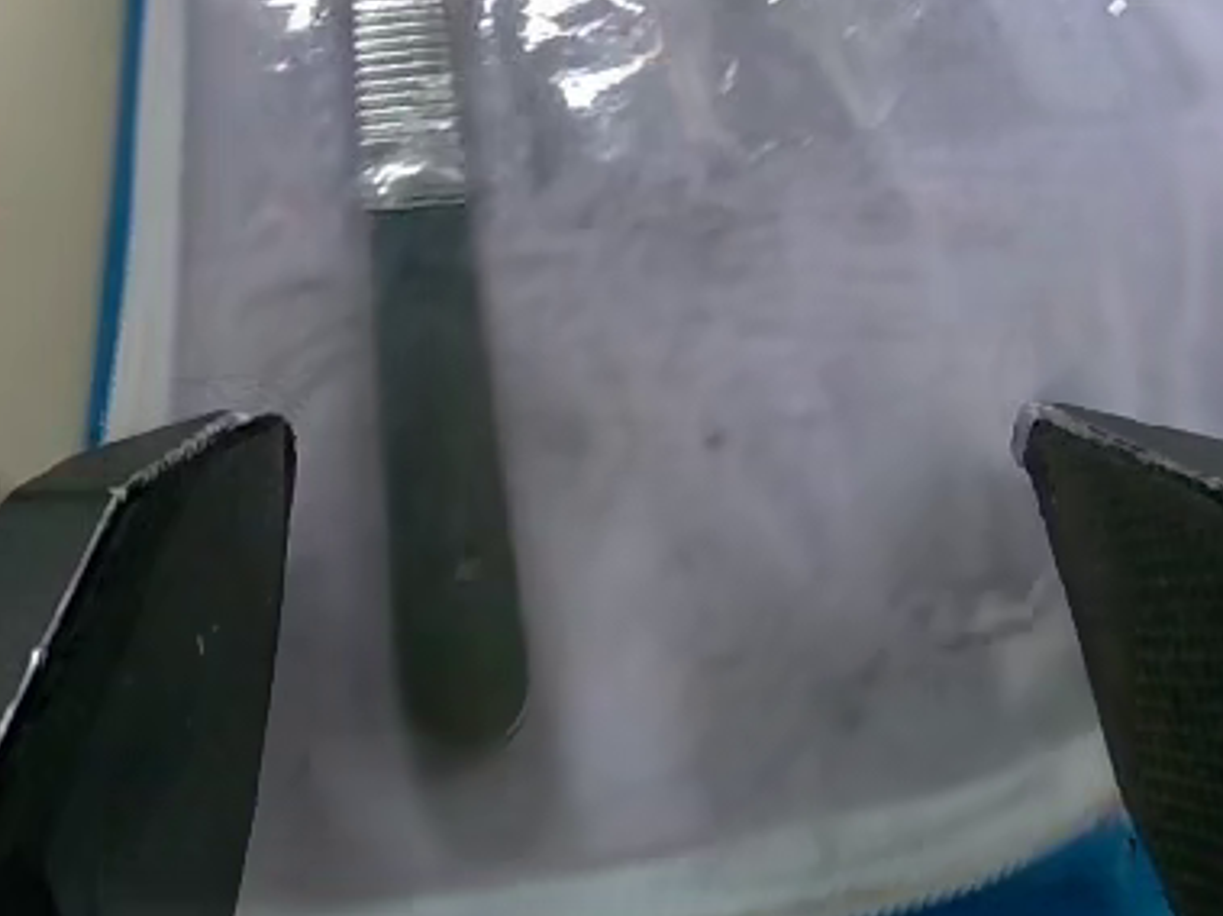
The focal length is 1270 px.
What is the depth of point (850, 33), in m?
0.13
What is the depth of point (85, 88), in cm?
14.5
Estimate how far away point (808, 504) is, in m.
0.11
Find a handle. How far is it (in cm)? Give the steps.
Location: (456, 598)
Edge pixels: (384, 484), (503, 469)
Size in pixels = sqrt((503 - 384)^2 + (484 - 469)^2) = 120 px
True size ≈ 1.1 cm
Distance = focal length * true size / size in pixels = 1270 * 1.1 / 120 = 11.6 cm
